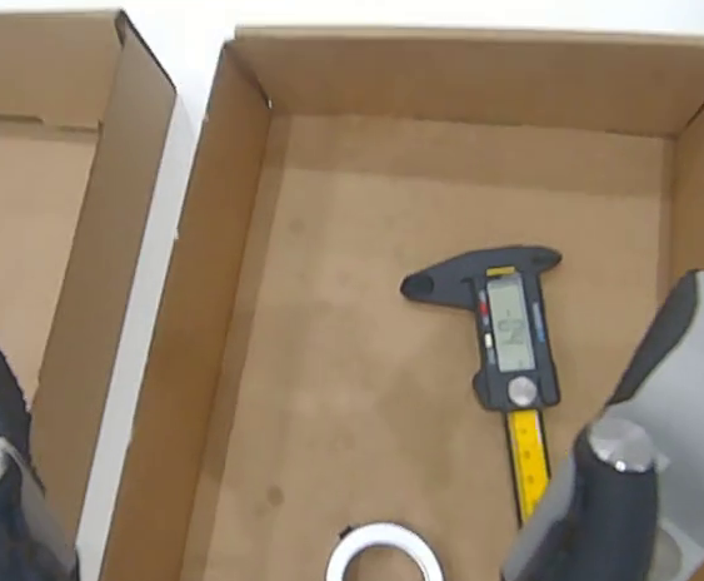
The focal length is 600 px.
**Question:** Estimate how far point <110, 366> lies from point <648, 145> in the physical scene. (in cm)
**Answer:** Measured point to point, point <648, 145> and point <110, 366> are 28.4 centimeters apart.

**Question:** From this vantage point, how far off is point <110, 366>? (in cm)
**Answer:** Along the camera's viewing axis, point <110, 366> is 29.8 centimeters out.

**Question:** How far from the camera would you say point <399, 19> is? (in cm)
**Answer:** Measured from the camera, point <399, 19> is 32.8 centimeters away.

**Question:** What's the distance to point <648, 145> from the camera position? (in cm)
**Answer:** In this image, the depth of point <648, 145> is roughly 29.0 centimeters.

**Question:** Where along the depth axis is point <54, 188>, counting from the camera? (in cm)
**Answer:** Point <54, 188> appears at a camera distance of 32.8 centimeters.

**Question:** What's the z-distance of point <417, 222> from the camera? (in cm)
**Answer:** Relative to the camera, point <417, 222> sits at a depth of 29.7 centimeters.

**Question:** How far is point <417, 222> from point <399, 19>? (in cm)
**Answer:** Point <417, 222> and point <399, 19> are 12.0 centimeters apart.

